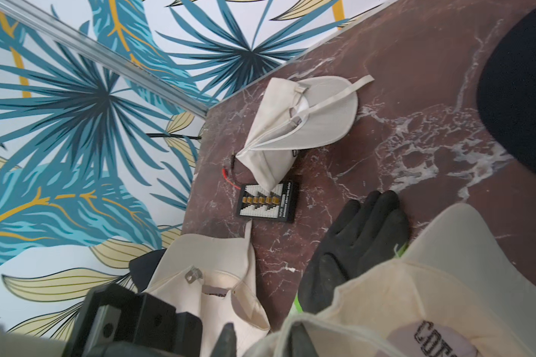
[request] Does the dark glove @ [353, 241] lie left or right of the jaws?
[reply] right
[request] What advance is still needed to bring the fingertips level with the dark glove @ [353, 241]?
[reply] approx. 20.5 cm
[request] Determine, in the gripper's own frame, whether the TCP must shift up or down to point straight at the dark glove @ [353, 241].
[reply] down
